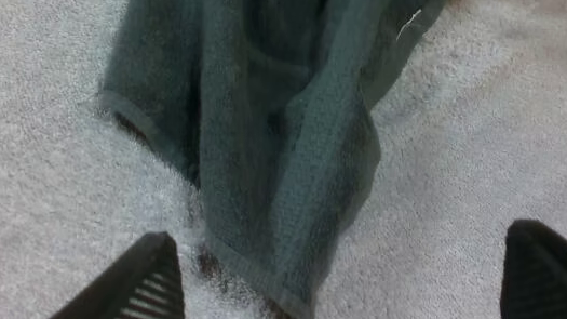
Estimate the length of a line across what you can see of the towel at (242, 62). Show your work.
Actual size ≈ 15.4 cm
Edges: (124, 16), (368, 111)
Apparent size = √((368 − 124)² + (111 − 16)²) = 262 px
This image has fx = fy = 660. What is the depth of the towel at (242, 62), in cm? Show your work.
Distance from the camera = focal length × actual size / apparent size = 660 × 15.4 / 262 = 38.8 cm
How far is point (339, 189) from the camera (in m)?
0.38
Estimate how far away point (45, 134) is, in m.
0.34
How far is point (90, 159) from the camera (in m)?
0.34
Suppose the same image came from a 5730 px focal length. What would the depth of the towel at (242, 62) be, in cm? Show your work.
Distance from the camera = focal length × actual size / apparent size = 5730 × 15.4 / 262 = 336.8 cm
